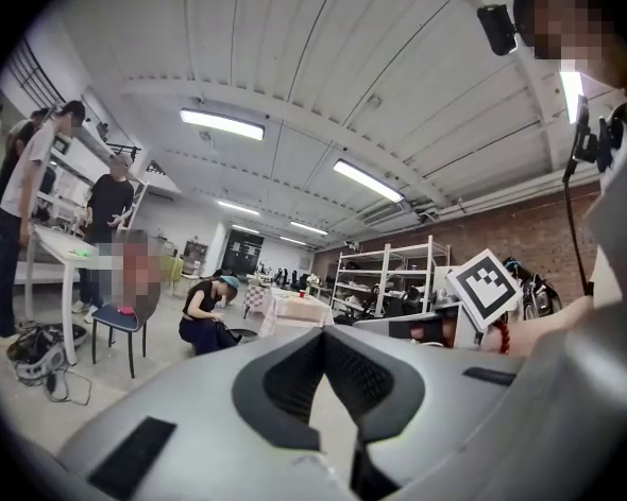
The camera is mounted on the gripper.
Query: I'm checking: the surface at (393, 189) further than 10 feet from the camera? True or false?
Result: False
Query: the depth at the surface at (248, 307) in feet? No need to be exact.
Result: About 9 feet
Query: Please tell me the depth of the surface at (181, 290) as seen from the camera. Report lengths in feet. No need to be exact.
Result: About 10 feet
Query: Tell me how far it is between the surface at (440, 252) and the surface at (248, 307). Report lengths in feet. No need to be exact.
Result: About 11 feet
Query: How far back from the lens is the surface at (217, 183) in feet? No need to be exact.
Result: About 11 feet
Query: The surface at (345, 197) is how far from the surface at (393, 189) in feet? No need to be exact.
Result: About 4 feet
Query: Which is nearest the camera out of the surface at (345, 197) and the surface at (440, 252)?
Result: The surface at (440, 252)
